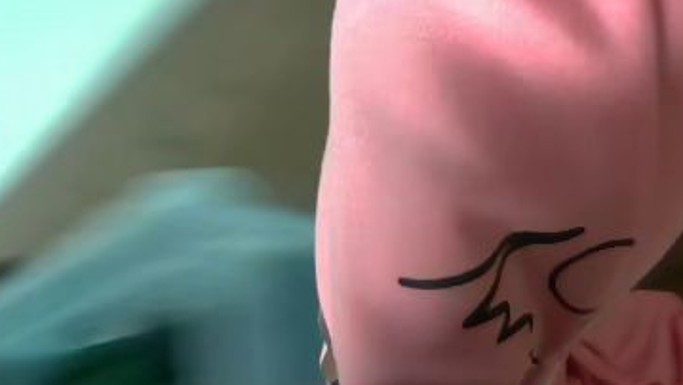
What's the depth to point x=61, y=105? 647mm
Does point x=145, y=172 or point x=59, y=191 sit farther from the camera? point x=59, y=191
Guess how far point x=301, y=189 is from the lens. 401mm
